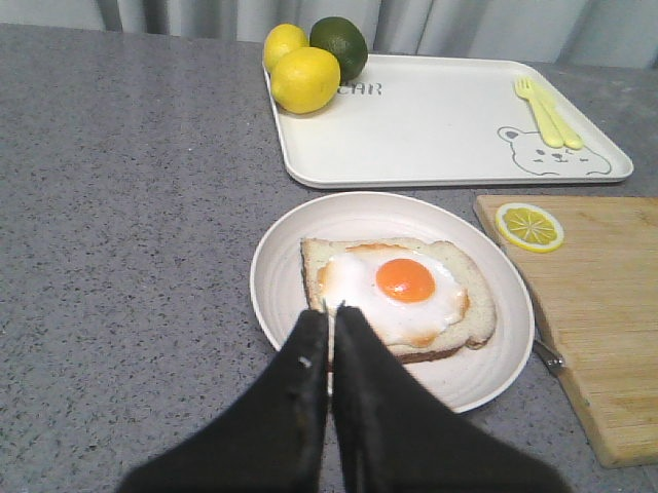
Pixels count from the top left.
> Which is closer to the camera if you compare the spot at (x=308, y=387) and the spot at (x=511, y=345)? Use a full sentence.
Between the spot at (x=308, y=387) and the spot at (x=511, y=345), the one closer to the camera is the spot at (x=308, y=387).
> Estimate the distance between the camera and the spot at (x=246, y=214). Use a full sentence.
The camera sees the spot at (x=246, y=214) at a depth of 16 inches.
> I want to know how far the spot at (x=107, y=467) is from the camera. Use a full sentence.
The camera is separated from the spot at (x=107, y=467) by 10 inches.
> depth of the spot at (x=531, y=111)
Use a full sentence.
The scene depth at the spot at (x=531, y=111) is 25 inches.
